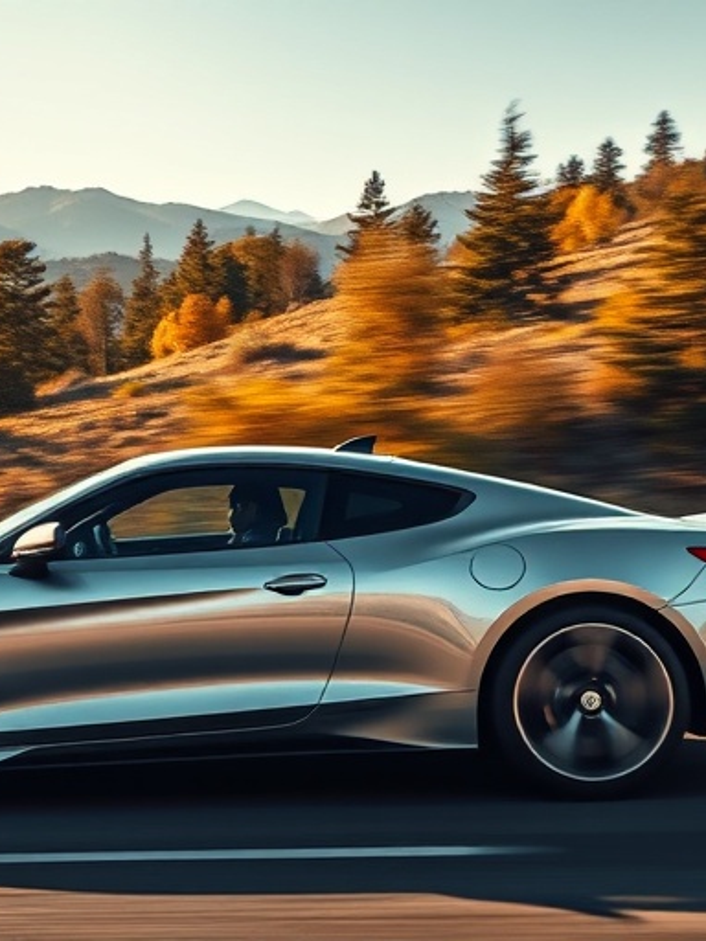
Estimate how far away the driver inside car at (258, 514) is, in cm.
571.9
